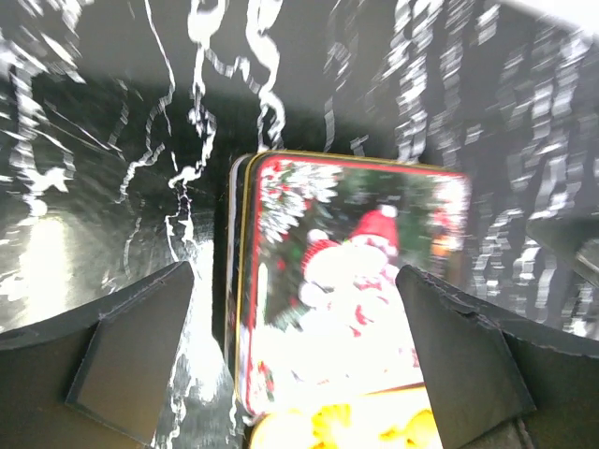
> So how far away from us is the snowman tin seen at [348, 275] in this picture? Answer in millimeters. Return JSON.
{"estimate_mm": 246}
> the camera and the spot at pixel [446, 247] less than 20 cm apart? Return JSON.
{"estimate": false}
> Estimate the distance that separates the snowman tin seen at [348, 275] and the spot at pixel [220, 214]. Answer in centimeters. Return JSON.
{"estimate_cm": 10.3}
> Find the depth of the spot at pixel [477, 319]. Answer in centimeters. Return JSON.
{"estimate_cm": 9.1}
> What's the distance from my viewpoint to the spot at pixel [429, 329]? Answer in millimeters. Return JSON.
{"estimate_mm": 120}
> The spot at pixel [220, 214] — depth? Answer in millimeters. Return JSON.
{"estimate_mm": 268}
